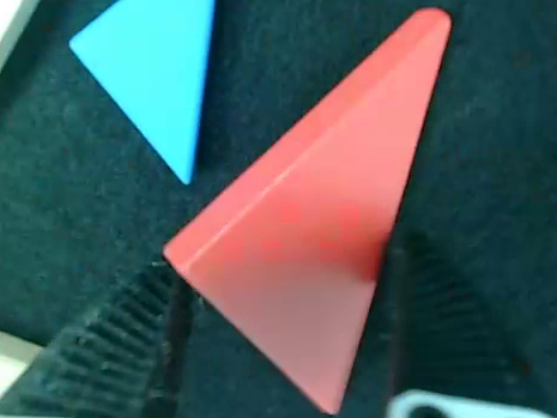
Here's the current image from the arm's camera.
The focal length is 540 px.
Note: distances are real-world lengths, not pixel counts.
What's the straight distance from point [125, 175] over to point [407, 290]? A rough figure will do. -> approximately 6 centimetres
Tell me the distance between point [286, 94] and point [186, 204]. A rough figure will do. -> approximately 3 centimetres
Estimate the camera's range to the small blue triangle at pixel [156, 59]. A rough figure will do. -> approximately 10 centimetres
Seen from the camera, which is farther off, point [286, 94] or point [73, 394]? -> point [286, 94]
Q: distance between the small blue triangle at pixel [156, 59] and point [288, 30]? A rough figure will do. -> approximately 3 centimetres
